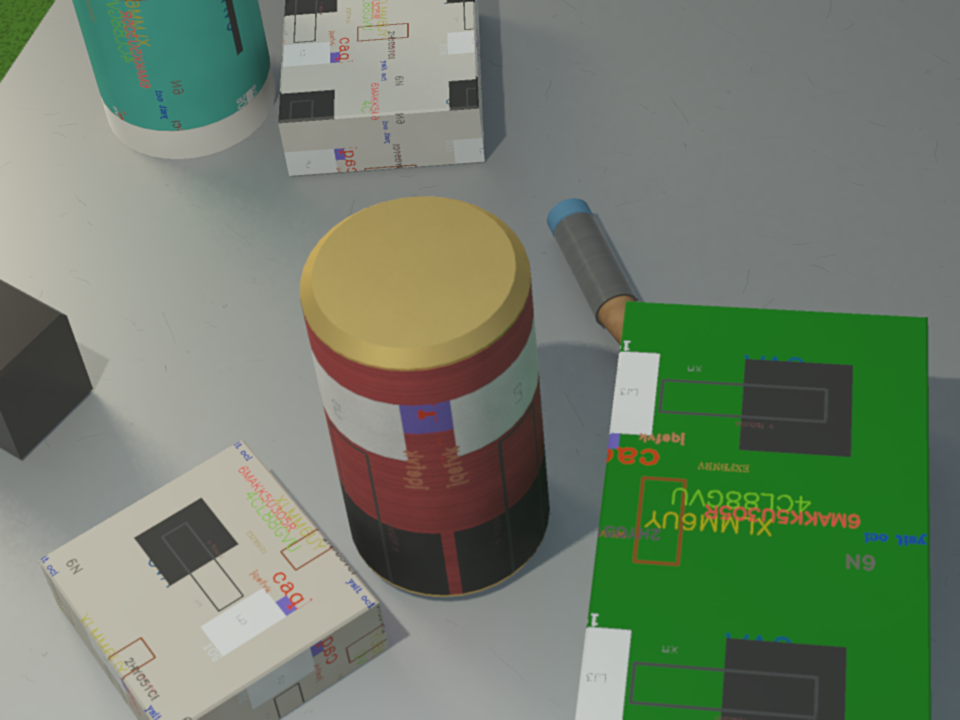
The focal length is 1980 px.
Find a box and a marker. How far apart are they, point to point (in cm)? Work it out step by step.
Box: at (380, 85), depth: about 74.8 cm
Marker: at (591, 263), depth: about 69.9 cm
Offset in the image plane: about 10.4 cm
Depth offset = 74.8 - 69.9 = 4.9 cm
Straight-line distance = sqrt(offset in the image plane^2 + depth offset^2) = sqrt(10.4^2 + 4.9^2) = 11.5 cm
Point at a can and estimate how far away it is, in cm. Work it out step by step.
Position in the image: (431, 391)
Edge pixels: (323, 405), (539, 387)
Apparent size = sqrt((539 - 323)^2 + (405 - 387)^2) = 217 px
Real size: about 6.4 cm
Distance from the camera = focal length * real size / apparent size = 1980 * 6.4 / 217 = 58.4 cm
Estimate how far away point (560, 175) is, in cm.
75.1
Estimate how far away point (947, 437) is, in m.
0.659
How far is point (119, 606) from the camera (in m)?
0.607
